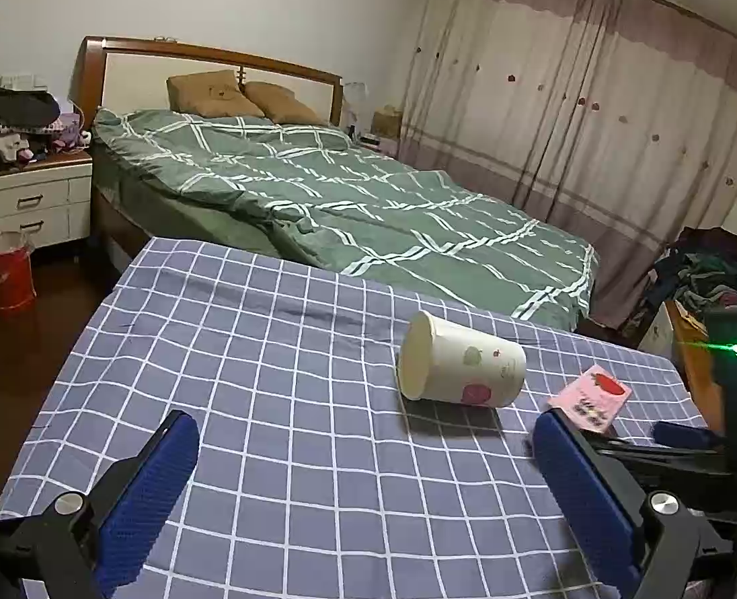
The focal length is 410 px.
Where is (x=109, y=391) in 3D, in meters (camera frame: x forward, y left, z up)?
(0.219, 0.163, -0.058)

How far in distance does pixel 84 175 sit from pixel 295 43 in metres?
1.70

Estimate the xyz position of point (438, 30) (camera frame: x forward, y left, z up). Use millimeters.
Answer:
(2918, -602, 2260)

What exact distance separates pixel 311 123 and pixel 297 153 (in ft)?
2.14

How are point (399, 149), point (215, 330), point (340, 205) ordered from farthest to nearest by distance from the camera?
point (399, 149) → point (340, 205) → point (215, 330)

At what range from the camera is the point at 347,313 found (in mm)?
365

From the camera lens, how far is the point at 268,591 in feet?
0.49

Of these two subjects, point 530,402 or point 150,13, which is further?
point 150,13

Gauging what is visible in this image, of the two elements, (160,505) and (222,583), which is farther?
(222,583)

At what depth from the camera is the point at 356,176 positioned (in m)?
1.80

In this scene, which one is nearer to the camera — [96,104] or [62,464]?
[62,464]

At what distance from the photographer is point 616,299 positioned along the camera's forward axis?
2.65m

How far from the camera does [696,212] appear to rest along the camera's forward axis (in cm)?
226.0

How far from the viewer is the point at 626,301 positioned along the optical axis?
2606mm

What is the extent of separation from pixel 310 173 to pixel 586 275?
1.19 metres

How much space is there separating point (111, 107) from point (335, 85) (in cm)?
170.1

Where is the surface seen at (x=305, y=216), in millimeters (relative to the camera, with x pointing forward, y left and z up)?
(1098, 170, 225)

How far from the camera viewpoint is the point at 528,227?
194.0 centimetres

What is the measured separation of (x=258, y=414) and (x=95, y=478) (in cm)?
11.2

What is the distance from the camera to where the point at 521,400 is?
342mm

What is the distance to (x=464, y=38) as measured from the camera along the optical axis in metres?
2.83

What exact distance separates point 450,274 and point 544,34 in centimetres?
270.6

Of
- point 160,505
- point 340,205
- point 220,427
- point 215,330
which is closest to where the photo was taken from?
point 160,505
